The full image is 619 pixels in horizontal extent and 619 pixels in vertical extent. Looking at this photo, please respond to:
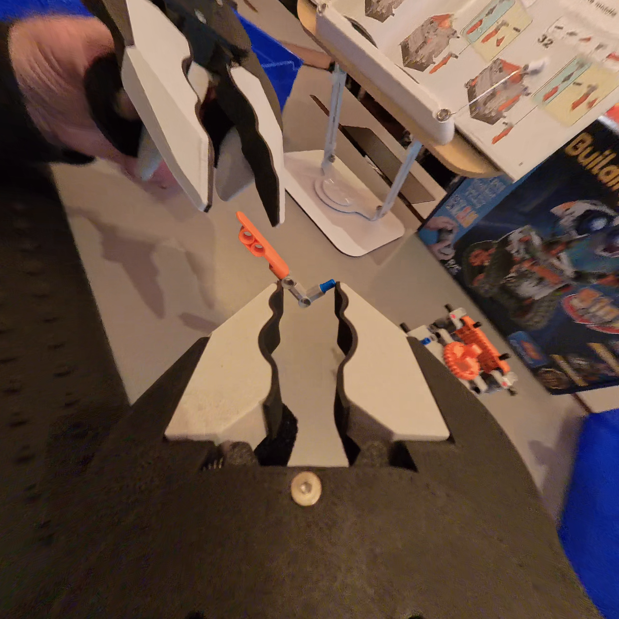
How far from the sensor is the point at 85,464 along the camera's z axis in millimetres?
155

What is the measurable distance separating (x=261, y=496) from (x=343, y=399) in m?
0.032

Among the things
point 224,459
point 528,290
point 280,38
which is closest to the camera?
point 224,459

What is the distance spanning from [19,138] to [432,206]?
1.933ft

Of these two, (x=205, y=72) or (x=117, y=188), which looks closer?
(x=205, y=72)

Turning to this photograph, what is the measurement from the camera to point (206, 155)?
107mm

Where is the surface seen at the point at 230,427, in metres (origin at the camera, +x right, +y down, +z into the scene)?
(-0.019, 0.029, 0.064)

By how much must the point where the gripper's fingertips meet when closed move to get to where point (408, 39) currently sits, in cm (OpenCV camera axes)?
(9.9, -25.4, 10.7)

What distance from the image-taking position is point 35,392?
163 millimetres

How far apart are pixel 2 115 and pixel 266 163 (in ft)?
0.615

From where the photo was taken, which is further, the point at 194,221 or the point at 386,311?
the point at 386,311

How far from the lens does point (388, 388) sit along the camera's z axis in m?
0.074

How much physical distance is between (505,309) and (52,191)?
22.07 inches

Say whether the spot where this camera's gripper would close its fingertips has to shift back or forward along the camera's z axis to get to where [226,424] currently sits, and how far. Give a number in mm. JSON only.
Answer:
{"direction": "back", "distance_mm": 88}

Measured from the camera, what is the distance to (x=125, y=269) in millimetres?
245

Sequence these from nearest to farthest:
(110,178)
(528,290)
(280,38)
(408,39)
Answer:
1. (408,39)
2. (110,178)
3. (528,290)
4. (280,38)

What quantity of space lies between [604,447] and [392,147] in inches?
25.78

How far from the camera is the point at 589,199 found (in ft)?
0.916

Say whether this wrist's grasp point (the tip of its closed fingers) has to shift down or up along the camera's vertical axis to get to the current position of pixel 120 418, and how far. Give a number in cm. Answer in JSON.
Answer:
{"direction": "down", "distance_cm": 8.9}

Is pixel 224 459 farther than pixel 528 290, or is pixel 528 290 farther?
pixel 528 290

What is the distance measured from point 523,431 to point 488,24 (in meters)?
0.430

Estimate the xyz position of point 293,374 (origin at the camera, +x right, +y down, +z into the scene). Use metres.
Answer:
(-0.016, 0.063, 0.251)

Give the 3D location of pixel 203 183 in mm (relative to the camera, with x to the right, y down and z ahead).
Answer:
(-43, -51, 106)

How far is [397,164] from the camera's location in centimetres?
58.2

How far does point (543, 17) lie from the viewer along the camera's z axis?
233mm

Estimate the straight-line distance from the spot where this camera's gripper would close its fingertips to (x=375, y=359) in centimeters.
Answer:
7.8

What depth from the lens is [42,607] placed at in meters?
0.040
